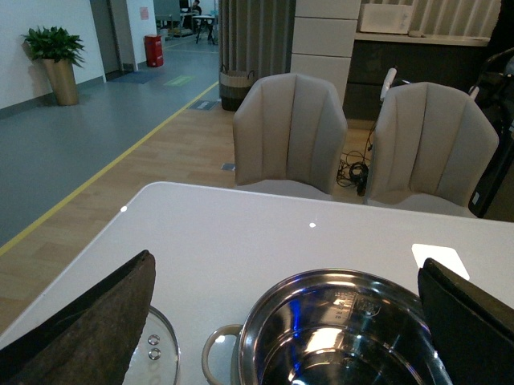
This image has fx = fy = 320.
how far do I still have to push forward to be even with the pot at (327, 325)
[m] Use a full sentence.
To be level with the pot at (327, 325), the gripper must still advance 0.191 metres.

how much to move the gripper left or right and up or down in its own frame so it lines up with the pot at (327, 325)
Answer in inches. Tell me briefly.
Move 3.2 inches to the right and 10.7 inches down.

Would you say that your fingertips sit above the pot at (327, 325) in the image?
Yes.

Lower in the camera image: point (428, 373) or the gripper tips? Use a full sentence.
Point (428, 373) is lower in the camera image.

